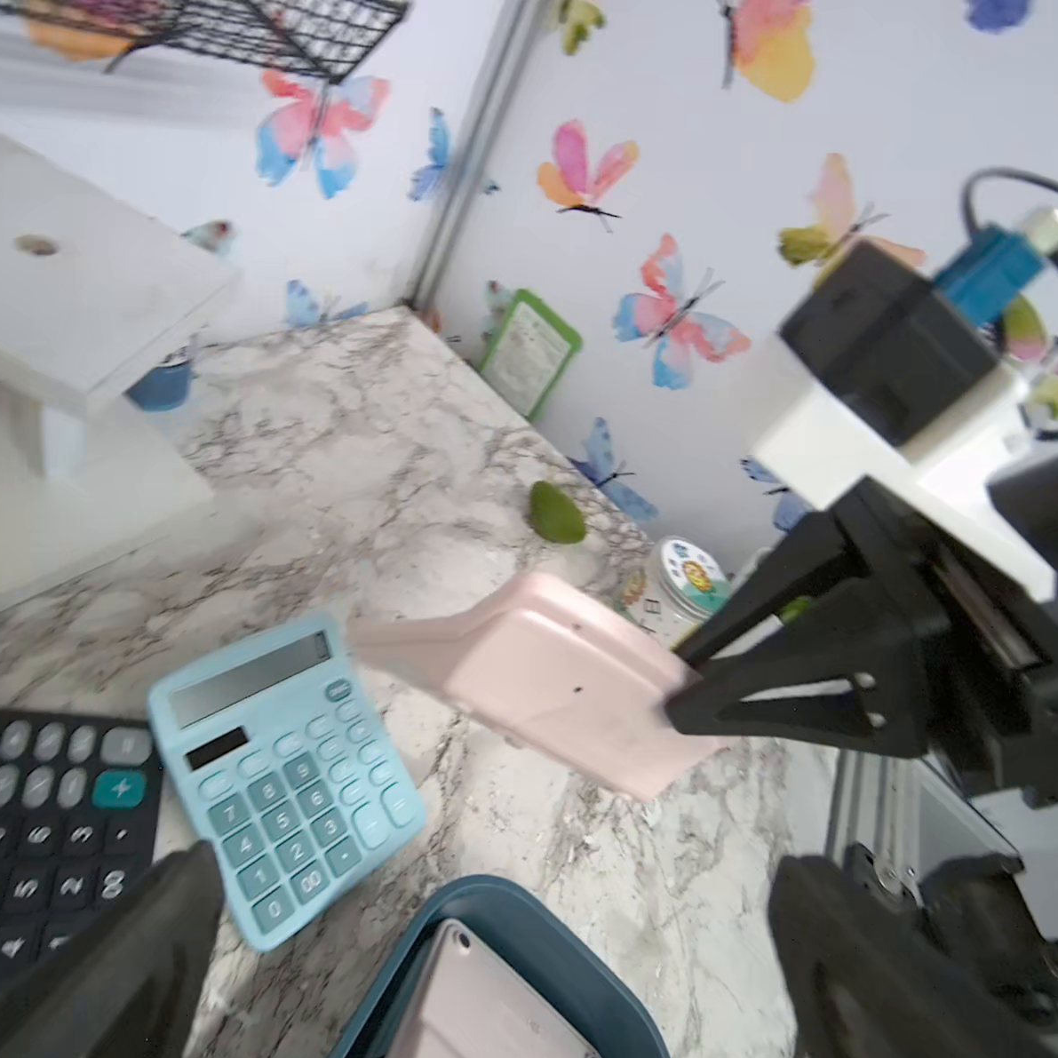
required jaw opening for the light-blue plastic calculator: 117mm
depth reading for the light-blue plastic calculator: 341mm
